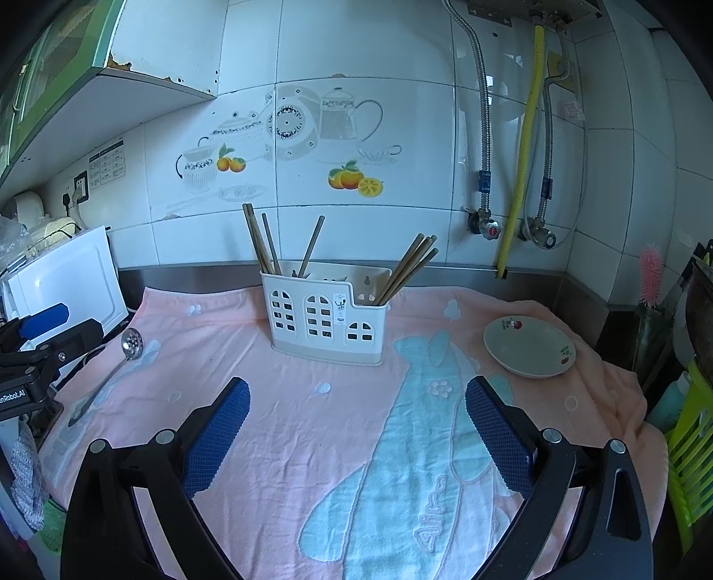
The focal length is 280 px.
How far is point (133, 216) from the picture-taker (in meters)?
0.482

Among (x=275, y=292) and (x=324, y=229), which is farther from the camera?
(x=324, y=229)

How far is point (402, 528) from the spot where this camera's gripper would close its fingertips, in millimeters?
204

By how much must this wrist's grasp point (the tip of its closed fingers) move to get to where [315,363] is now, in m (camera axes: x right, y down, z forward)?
(-0.067, 0.060, 0.304)

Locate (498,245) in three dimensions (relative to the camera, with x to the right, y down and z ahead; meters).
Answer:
(0.295, -0.120, 0.506)

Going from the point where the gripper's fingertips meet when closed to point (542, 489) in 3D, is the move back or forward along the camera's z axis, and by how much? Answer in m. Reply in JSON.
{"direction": "back", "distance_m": 0.085}

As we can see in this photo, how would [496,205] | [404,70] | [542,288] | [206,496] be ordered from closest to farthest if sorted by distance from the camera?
[206,496] < [404,70] < [496,205] < [542,288]

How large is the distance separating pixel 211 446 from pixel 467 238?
53.9cm

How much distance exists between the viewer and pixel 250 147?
1.406 ft

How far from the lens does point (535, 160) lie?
15.06 inches

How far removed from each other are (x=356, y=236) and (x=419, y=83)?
32.5 centimetres

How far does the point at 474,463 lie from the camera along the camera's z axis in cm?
26.3

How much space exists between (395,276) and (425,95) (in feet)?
1.148

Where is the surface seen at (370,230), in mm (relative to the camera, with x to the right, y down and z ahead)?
(27, -137, 506)

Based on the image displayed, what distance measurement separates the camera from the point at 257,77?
36.0 cm

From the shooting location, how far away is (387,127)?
1.353ft

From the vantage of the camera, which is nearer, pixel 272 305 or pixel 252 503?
pixel 252 503

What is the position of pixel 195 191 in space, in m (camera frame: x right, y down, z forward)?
(-0.332, -0.232, 0.465)

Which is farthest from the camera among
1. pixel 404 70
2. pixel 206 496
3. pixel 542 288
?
pixel 542 288

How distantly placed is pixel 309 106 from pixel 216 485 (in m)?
0.586

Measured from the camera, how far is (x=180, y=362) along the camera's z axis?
40.7cm

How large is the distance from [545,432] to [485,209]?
0.465 m

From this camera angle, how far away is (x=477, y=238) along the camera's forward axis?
50.3 cm

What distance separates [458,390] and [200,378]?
0.407 metres

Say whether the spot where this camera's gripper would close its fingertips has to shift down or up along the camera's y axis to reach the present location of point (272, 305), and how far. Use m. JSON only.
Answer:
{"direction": "up", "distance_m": 0.033}

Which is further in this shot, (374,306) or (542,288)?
(542,288)

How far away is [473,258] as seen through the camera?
52.3 cm
